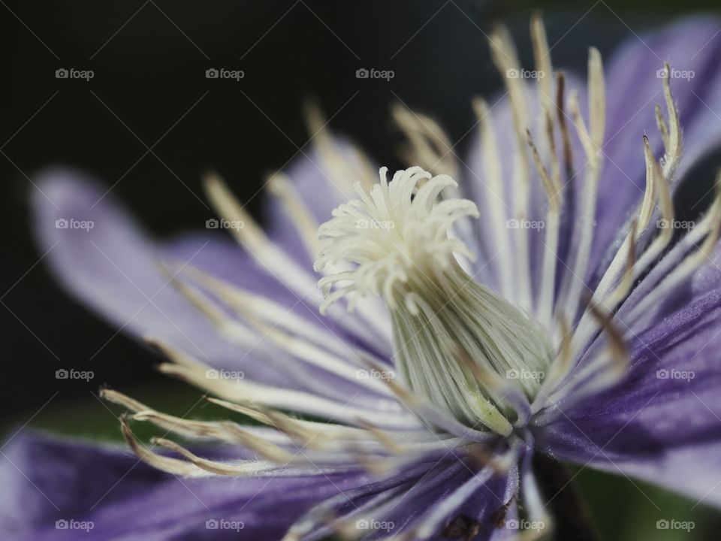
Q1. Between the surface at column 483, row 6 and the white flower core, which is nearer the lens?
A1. the white flower core

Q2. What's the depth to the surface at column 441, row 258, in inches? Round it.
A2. ~4 inches

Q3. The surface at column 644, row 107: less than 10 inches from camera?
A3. yes

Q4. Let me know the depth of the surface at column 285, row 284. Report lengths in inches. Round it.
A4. ~4 inches

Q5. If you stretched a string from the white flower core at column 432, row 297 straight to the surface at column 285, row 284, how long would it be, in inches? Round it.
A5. ~1 inch

